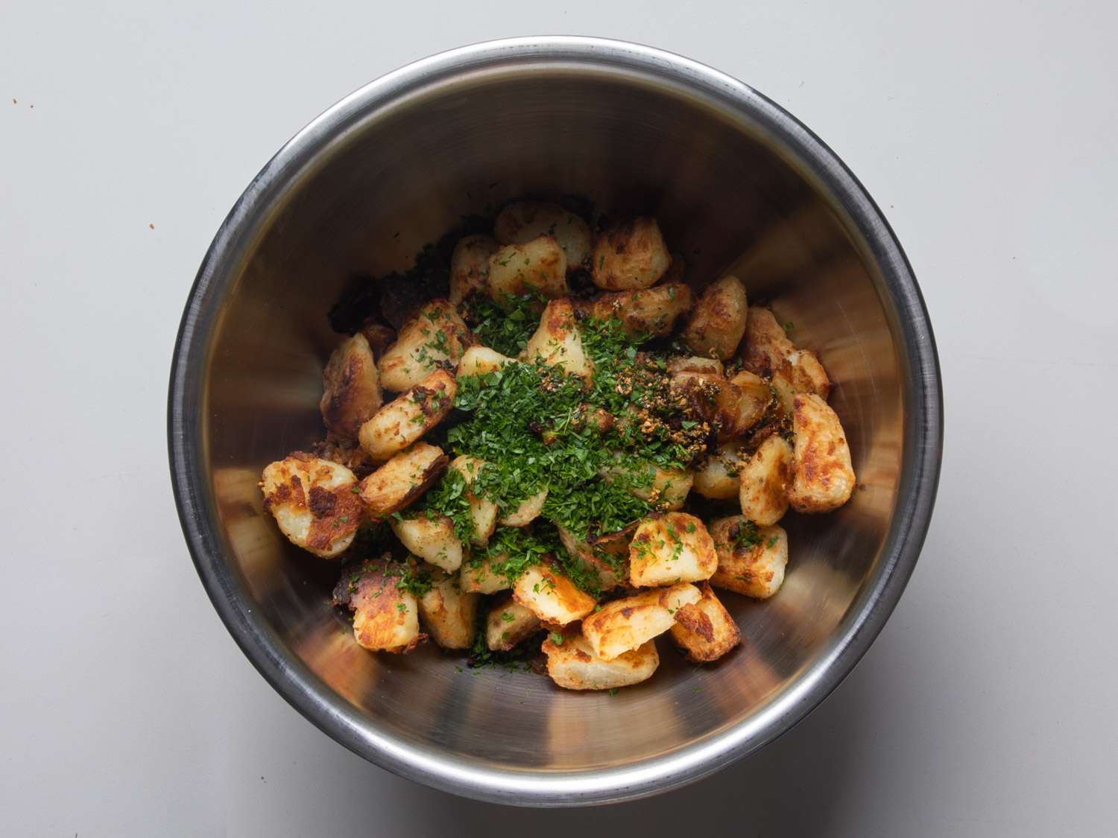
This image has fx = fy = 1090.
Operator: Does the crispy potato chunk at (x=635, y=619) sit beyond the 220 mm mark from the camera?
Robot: Yep.
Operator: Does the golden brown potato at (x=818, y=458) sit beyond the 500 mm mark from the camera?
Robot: Nope.
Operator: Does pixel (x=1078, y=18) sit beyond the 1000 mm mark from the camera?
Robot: Nope.
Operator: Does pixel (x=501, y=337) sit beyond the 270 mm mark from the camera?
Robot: Yep.
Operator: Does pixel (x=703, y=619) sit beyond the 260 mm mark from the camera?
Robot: Yep.
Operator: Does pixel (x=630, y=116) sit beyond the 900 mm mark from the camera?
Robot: Nope.
